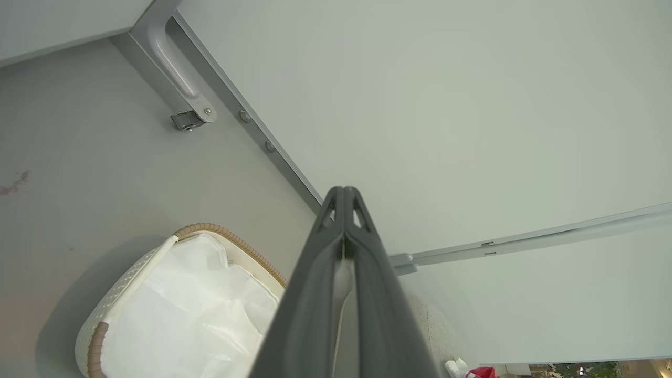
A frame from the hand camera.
the partition wall at pixel (472, 105) observed depth: 53.7 centimeters.
pixel (555, 51)/pixel (60, 215) farther from lens: Pixel (555, 51).
depth at pixel (490, 266): 85.3 centimeters.
depth reading for pixel (174, 62): 46.7 centimeters.
